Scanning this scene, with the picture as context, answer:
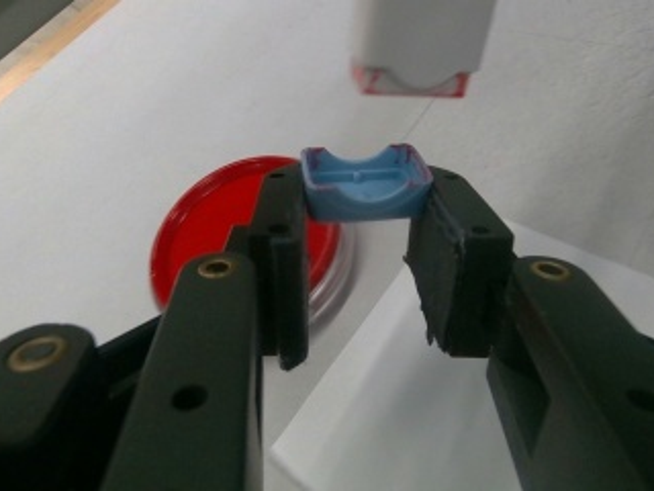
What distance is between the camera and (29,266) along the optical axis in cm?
21.0

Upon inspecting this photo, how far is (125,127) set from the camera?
250mm

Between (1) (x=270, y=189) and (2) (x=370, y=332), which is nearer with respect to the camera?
(1) (x=270, y=189)

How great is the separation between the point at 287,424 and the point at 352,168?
0.263ft

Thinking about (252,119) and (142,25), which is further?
(142,25)

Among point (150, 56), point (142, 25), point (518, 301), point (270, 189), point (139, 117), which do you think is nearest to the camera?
point (518, 301)

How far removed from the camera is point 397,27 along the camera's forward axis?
0.08 m

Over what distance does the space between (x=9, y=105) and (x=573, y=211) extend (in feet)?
1.17

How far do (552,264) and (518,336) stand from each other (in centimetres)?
1.5

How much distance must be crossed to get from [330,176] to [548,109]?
0.11 metres

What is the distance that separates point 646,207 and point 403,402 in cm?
9.9

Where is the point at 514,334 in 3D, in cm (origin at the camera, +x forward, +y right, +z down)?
(7.8, 3.3, 1.6)

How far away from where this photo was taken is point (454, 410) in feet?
0.41

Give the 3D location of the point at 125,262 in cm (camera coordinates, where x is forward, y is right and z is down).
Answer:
(19.4, -8.8, 0.8)

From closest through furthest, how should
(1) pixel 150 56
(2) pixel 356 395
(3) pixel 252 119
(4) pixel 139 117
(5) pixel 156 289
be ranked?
(2) pixel 356 395 < (5) pixel 156 289 < (3) pixel 252 119 < (4) pixel 139 117 < (1) pixel 150 56

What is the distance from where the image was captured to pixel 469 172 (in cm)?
16.6

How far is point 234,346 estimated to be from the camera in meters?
0.06

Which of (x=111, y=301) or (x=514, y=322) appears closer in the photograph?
(x=514, y=322)

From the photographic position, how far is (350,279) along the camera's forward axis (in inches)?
6.19

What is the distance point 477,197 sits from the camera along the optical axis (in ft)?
0.32

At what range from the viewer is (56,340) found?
0.205 feet

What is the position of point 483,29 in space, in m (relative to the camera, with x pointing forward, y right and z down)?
(0.081, 0.029, -0.040)

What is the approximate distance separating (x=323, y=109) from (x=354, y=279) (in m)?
0.09
